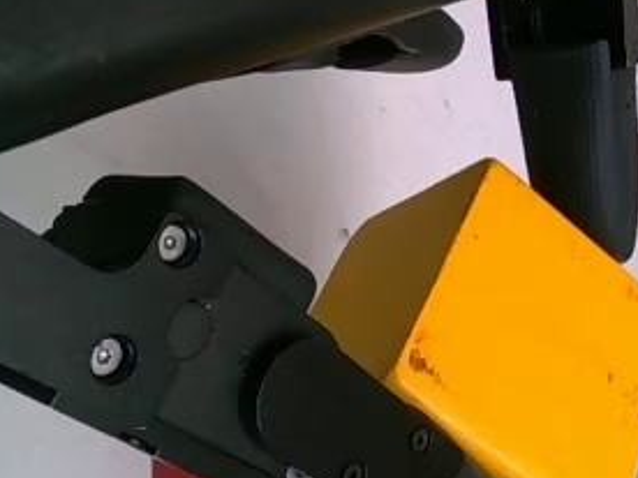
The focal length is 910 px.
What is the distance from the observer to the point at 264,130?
0.805 feet

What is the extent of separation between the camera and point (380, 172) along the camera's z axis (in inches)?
10.53

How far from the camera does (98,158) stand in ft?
0.693

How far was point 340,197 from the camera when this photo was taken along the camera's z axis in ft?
0.838

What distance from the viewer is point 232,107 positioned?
241mm

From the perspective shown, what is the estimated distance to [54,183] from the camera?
0.203m

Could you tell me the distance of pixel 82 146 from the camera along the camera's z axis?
209 mm

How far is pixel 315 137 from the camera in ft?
0.839

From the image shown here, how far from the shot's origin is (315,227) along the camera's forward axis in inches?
9.75
